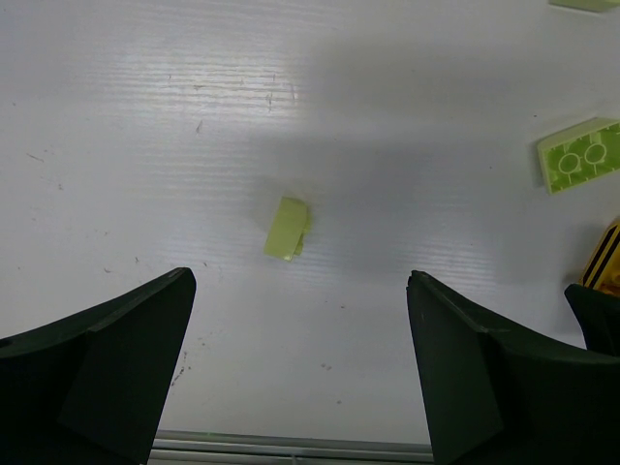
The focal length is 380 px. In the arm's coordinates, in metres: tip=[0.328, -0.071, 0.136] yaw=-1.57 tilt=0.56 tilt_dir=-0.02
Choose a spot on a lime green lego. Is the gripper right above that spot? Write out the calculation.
Lime green lego: at (579, 154)
Where the gripper would land: (299, 212)
Gap right in the image ≈ 0.174 m
Gap up in the image ≈ 0.038 m
Image right, in the arm's axes = (cos(yaw), sin(yaw)) = (cos(-1.57), sin(-1.57)) = (0.001, -1.000)
Image up, in the arm's axes = (-sin(yaw), cos(yaw)) = (1.000, 0.001)
Move = gap right * image right + gap up * image up = 0.174 * (0.001, -1.000) + 0.038 * (1.000, 0.001) = (0.038, -0.174) m
Goal = tip + move = (0.328, -0.071) + (0.038, -0.174) = (0.366, -0.245) m
Distance to move = sqrt(0.038^2 + (-0.174)^2) = 0.178 m
Lined up (within 0.02 m)? 0.178 >= 0.02, so no
